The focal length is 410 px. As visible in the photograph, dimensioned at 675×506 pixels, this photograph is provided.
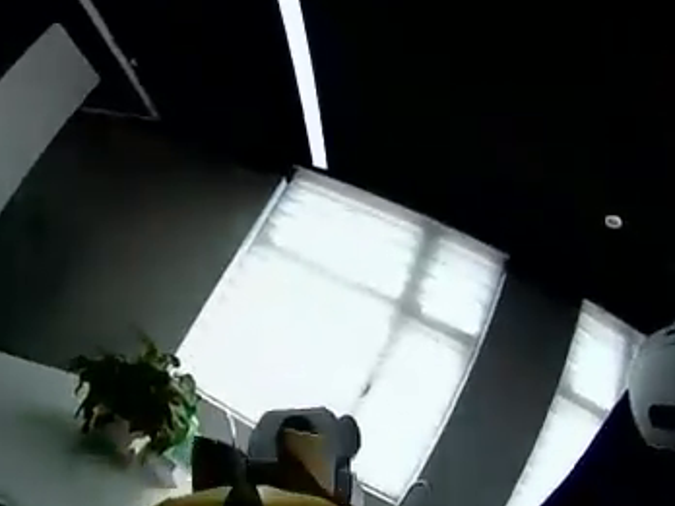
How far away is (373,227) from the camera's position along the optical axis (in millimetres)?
2901

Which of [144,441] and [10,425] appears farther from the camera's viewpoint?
[144,441]

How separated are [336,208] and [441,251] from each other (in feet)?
2.657

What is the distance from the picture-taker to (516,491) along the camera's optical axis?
209.9 centimetres

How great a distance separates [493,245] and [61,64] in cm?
341.5

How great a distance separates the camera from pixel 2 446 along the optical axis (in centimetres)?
54.1

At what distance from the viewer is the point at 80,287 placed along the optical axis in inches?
104.56

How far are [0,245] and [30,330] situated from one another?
102.6cm

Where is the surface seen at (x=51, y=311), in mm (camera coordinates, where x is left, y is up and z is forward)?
(2178, -409, 2566)

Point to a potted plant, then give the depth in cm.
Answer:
(136, 400), 95.1 cm

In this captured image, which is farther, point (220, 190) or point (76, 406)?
point (220, 190)

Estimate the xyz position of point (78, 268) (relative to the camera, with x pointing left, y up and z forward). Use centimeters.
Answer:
(199.5, -8.1, 272.7)

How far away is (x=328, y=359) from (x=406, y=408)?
585 mm

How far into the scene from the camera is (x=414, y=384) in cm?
243.8

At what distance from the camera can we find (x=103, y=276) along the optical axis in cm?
270.4

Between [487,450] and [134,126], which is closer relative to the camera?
[487,450]

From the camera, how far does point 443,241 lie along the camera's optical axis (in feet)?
9.321

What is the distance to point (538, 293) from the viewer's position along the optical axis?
103.07 inches
